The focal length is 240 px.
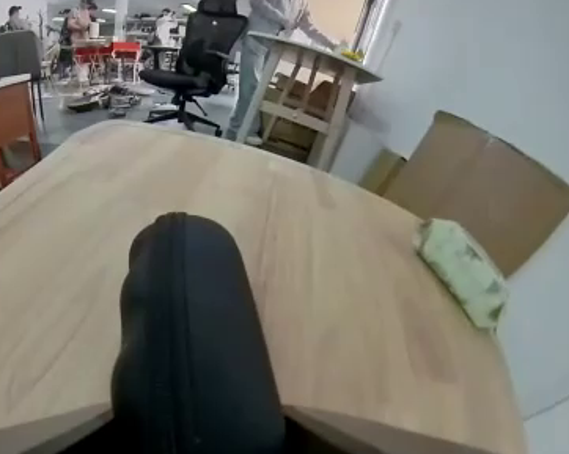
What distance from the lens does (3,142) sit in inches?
30.44

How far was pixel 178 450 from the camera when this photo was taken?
5.3 centimetres

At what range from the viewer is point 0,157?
2.554ft

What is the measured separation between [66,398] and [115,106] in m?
2.757

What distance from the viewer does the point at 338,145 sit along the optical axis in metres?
1.225

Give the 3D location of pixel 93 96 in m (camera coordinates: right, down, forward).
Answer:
(-1.809, -1.518, 1.911)

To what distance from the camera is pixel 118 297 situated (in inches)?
4.65

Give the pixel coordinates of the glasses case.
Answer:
[183,377]

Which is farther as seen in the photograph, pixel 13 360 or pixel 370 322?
pixel 370 322

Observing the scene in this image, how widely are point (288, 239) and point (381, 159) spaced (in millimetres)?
1062

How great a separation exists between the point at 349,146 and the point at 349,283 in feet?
3.655

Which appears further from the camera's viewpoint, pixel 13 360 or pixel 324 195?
pixel 324 195

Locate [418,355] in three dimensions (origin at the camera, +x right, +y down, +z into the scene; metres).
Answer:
(0.126, 0.103, 0.192)

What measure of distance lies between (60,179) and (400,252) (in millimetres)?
432

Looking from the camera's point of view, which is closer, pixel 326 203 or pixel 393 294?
pixel 393 294

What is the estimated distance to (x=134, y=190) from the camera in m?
0.219

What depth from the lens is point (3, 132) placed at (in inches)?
29.86

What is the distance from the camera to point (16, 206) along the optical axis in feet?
0.455
